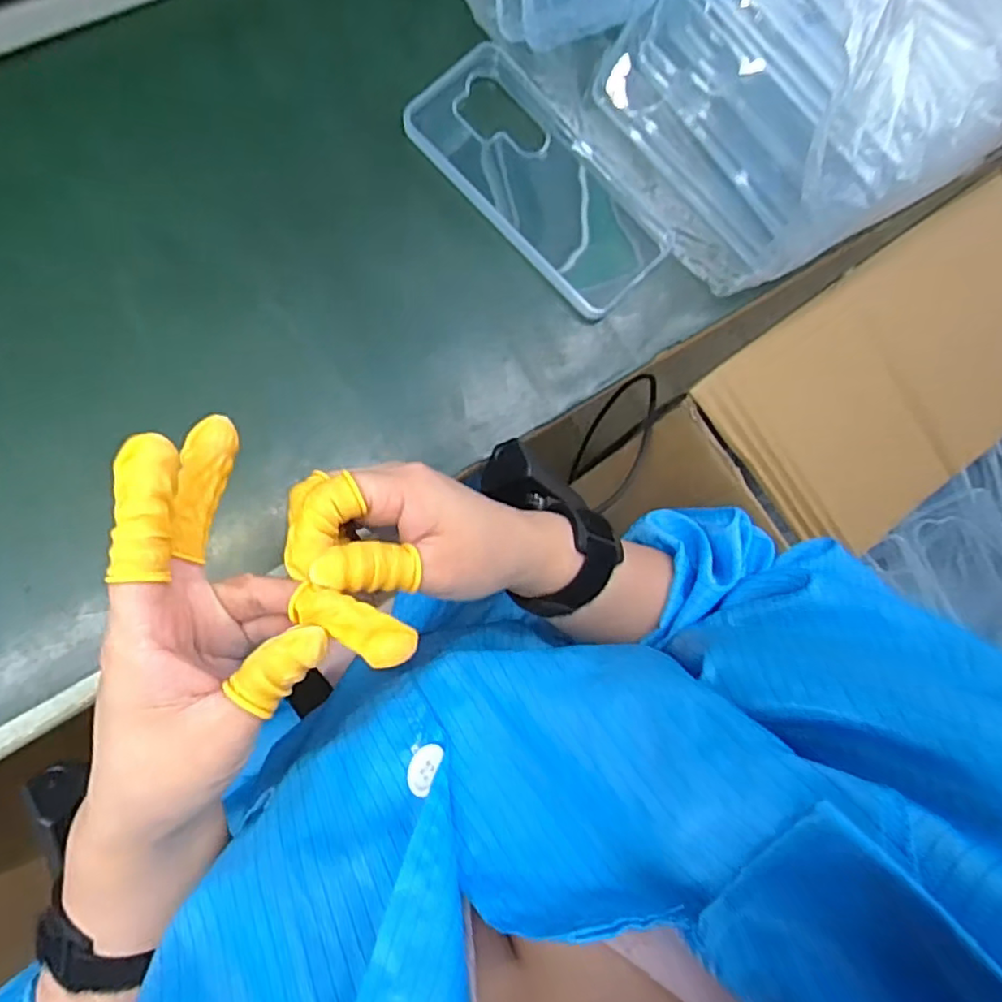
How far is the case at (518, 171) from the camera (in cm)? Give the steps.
Opposite edges: (439, 77), (626, 295)
Actual size ≈ 18.1 cm
Size in the image = sqrt((626 - 439)^2 + (295 - 77)^2) = 287 px
Focal length ≈ 610 px
Depth = focal length * actual size / size in the image = 610 * 18.1 / 287 = 38.5 cm
